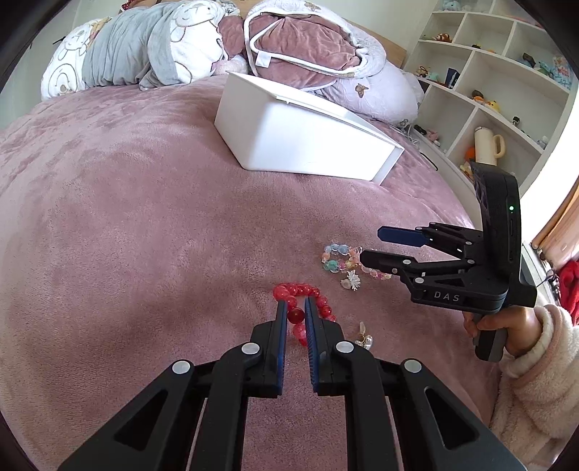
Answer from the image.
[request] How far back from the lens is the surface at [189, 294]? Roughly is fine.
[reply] 5 in.
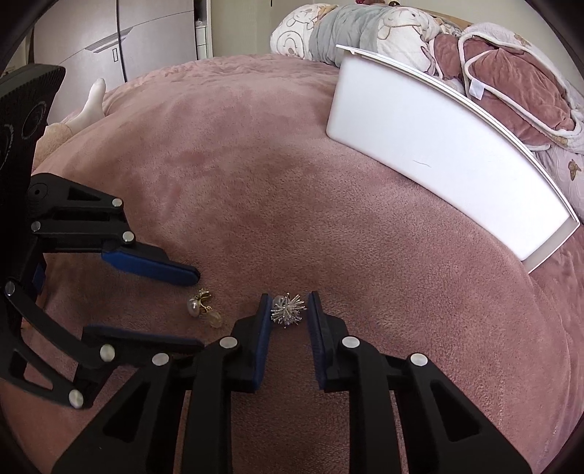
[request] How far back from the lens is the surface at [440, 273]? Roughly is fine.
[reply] 5 in.
